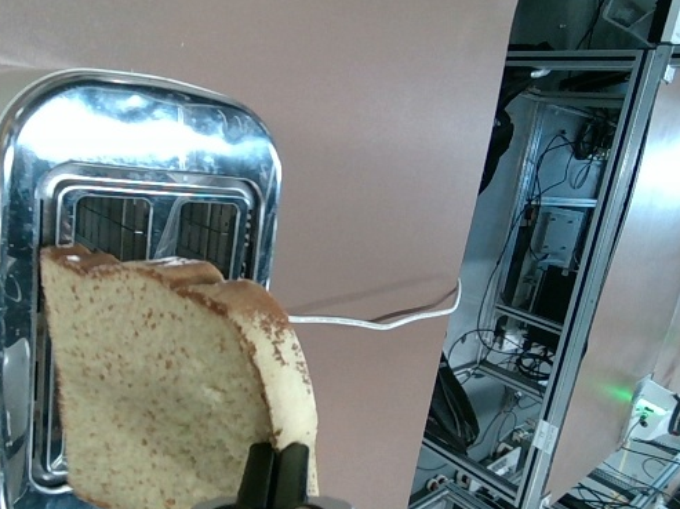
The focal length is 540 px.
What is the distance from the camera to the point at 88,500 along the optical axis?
8.18 inches

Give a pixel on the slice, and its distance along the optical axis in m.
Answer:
[160, 400], 0.175 m

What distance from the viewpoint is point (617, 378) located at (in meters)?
1.592

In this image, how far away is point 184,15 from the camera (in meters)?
0.429

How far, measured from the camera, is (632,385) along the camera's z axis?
1.735m

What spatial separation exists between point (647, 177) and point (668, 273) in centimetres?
51.0

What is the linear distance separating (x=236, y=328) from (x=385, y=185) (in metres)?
0.519

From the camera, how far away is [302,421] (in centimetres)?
15.4

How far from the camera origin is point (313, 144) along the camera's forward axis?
1.831 ft

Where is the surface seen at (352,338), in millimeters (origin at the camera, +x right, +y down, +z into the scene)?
(15, 108, 680)

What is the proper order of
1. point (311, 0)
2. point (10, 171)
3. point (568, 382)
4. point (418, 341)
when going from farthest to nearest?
point (568, 382), point (418, 341), point (311, 0), point (10, 171)

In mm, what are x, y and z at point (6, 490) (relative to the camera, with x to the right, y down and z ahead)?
(-159, 113, 240)

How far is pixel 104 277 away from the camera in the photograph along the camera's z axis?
18.4 cm

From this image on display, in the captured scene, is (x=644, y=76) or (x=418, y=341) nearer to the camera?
(x=418, y=341)

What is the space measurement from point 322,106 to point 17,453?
1.378 feet

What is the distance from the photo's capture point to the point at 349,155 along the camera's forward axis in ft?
1.961

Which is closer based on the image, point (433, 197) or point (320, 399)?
point (320, 399)
